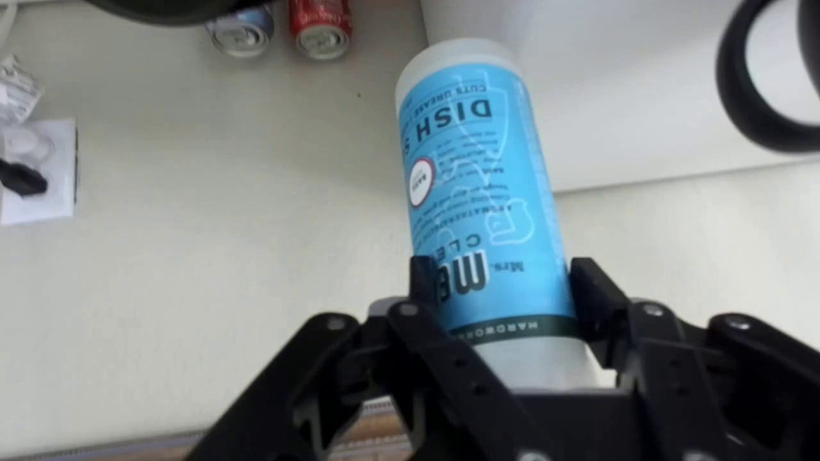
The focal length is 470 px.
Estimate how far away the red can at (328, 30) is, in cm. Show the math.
Actual size ≈ 6.1 cm
Endpoints: (290, 30), (352, 30)
Size in pixels = 352 − 290 = 62 px
Distance = focal length × actual size ÷ size in pixels = 470 × 6.1 ÷ 62 = 46.2 cm
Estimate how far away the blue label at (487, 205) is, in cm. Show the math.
Actual size ≈ 5.2 cm
Endpoints: (410, 220), (551, 193)
Size in pixels = √((551 − 410)² + (220 − 193)²) = 144 px
Distance = focal length × actual size ÷ size in pixels = 470 × 5.2 ÷ 144 = 17.0 cm
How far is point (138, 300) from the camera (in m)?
0.428
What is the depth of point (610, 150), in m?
0.379
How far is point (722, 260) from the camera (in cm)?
45.1
